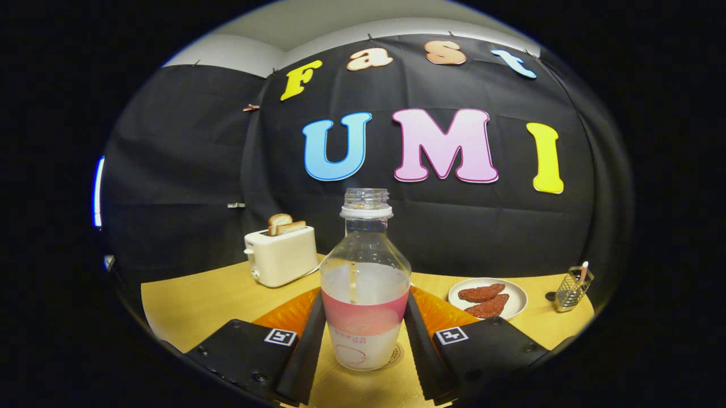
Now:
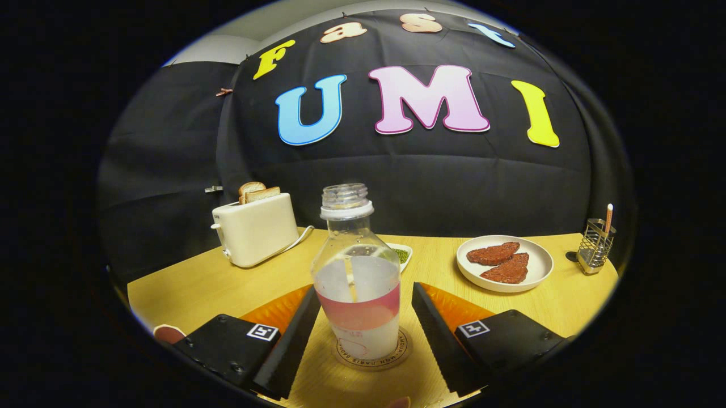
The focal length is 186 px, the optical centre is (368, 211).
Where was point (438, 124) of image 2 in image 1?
[451, 174]
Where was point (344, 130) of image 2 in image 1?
[366, 171]
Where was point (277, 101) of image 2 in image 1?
[304, 130]
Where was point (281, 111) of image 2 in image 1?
[308, 142]
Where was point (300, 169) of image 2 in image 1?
[322, 202]
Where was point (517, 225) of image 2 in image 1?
[509, 269]
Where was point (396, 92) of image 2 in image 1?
[416, 138]
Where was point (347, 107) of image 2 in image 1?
[370, 148]
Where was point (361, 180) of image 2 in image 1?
hidden
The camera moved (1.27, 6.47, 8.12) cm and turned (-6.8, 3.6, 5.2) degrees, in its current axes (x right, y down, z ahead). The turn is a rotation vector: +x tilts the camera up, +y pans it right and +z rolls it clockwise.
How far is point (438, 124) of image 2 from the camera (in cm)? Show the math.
In image 1: (451, 174)
Lens distortion: too large to triangulate
Depth ≈ 44.3 cm
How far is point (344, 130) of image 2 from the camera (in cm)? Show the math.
In image 1: (366, 171)
Lens distortion: too large to triangulate
Depth ≈ 53.8 cm
